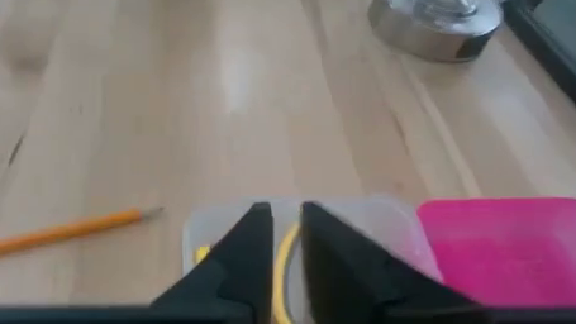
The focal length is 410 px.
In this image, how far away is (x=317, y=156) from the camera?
313mm

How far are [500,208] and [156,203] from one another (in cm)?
22.5

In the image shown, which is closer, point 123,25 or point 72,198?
point 72,198

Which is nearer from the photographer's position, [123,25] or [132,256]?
[132,256]

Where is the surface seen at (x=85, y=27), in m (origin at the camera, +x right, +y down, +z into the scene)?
(-0.183, -0.122, 0.354)

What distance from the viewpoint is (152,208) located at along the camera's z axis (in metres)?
0.256

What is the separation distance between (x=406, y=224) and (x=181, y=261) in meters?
0.134

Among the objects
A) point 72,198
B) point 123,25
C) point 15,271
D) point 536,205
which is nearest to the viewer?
point 15,271

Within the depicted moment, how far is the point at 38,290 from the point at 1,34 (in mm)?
241

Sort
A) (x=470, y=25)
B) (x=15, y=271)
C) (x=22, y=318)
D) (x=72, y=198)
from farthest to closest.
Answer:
(x=470, y=25) → (x=72, y=198) → (x=15, y=271) → (x=22, y=318)

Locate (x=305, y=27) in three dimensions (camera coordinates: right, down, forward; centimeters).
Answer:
(1.7, -13.6, 41.8)

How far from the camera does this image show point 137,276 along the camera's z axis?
228mm

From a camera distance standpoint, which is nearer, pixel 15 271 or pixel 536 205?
pixel 15 271

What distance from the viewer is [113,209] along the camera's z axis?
0.820 feet

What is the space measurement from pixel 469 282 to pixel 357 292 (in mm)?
228

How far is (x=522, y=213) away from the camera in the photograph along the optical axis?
0.289 metres

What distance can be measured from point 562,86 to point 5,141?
0.500 metres

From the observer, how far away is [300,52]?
39.0 centimetres

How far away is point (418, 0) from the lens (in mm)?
418

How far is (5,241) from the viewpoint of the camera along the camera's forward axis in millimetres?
219

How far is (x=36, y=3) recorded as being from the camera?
1.189 feet

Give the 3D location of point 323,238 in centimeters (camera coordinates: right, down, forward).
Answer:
(0.7, 1.6, 8.7)

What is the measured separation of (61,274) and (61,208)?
0.044m
